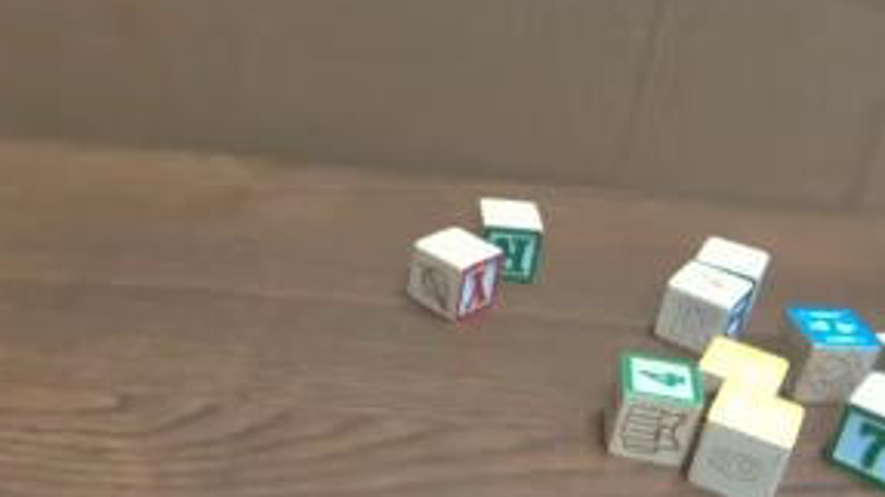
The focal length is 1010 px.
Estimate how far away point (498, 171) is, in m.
0.625
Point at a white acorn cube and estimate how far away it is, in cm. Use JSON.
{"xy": [454, 260], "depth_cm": 46.0}
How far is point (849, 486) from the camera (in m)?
0.386
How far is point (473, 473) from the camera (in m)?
0.378
